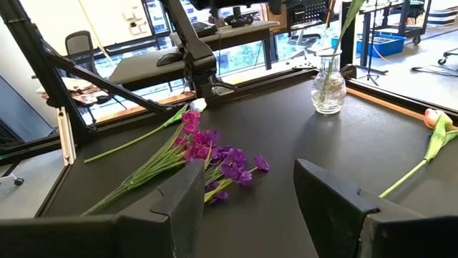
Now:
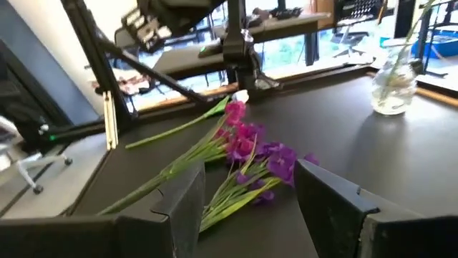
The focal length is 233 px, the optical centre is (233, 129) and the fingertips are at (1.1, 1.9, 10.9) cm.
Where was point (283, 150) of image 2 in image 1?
[233, 154]
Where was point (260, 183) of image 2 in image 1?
[214, 184]
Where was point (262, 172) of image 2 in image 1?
[217, 174]
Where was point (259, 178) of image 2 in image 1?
[215, 180]
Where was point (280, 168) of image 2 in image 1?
[232, 169]
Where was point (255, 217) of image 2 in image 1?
[211, 216]
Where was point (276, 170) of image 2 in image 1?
[228, 172]
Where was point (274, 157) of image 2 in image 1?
[226, 160]
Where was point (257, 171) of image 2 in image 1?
[212, 174]
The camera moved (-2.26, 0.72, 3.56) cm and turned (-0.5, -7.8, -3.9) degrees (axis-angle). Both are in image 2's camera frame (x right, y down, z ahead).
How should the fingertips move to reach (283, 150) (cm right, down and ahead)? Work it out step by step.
Match in image 1: (233, 154)
Lens distortion: small
Without the rotation = (233, 154) rotated by (0.5, 7.8, 3.9) degrees = (263, 153)
Shift in x = 263 - 283 = -20 px
Pixels from centre = 263 - 233 = 30 px
Depth = (focal length * move right - pixels from centre * move ahead) / shift = (233 * (-2.26) - 30 * 3.56) / (-20) = (-526.58 - 106.8) / (-20) = -633.38 / (-20) = 31.7 cm
Right of the camera = (x - centre x) * depth / focal length = (283 - 233) * 31.7 / 233 = 6.8 cm
Down from the camera = (y - centre y) * depth / focal length = (150 - 129) * 31.7 / 233 = 2.9 cm
From the fingertips = (right, down, depth) - fingertips = (6.8, 2.9, 31.7) - (1.1, 1.9, 10.9) = (5.7, 1.0, 20.8) cm
Is that point where the fingertips would close? no
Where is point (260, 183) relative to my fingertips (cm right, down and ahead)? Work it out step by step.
Match in image 1: (214, 184)
Lens distortion: small
Without the rotation = (214, 184) rotated by (0.5, 7.8, 3.9) degrees = (242, 181)
Shift in x = 242 - 260 = -18 px
Pixels from centre = 242 - 233 = 9 px
Depth = (focal length * move right - pixels from centre * move ahead) / shift = (233 * (-2.26) - 9 * 3.56) / (-18) = (-526.58 - 32.04) / (-18) = -558.62 / (-18) = 31.0 cm
Right of the camera = (x - centre x) * depth / focal length = (260 - 233) * 31.0 / 233 = 3.6 cm
Down from the camera = (y - centre y) * depth / focal length = (183 - 129) * 31.0 / 233 = 7.2 cm
From the fingertips = (right, down, depth) - fingertips = (3.6, 7.2, 31.0) - (1.1, 1.9, 10.9) = (2.5, 5.3, 20.1) cm
Is that point where the fingertips would close? no
